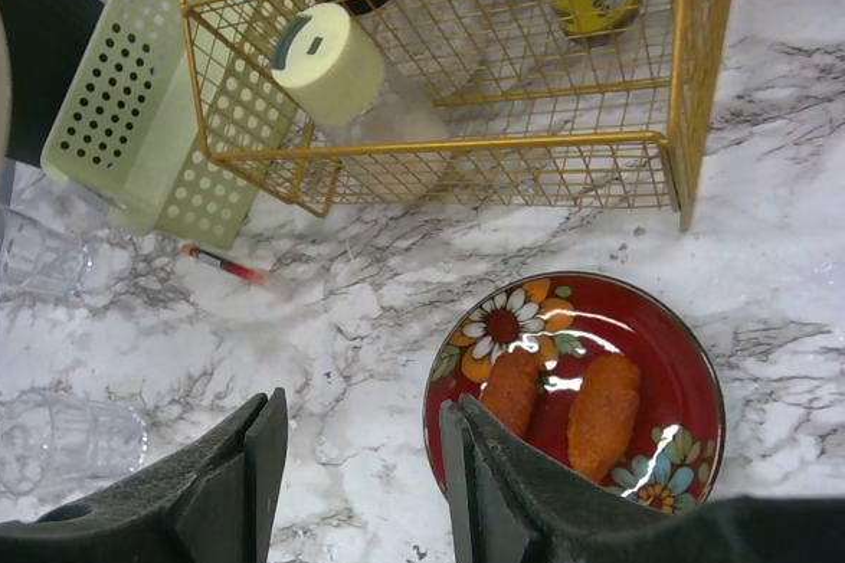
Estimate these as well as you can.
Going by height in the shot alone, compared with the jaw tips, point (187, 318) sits higher.
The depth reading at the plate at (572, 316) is 318mm.
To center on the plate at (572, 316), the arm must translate right.
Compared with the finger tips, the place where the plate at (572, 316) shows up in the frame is higher.
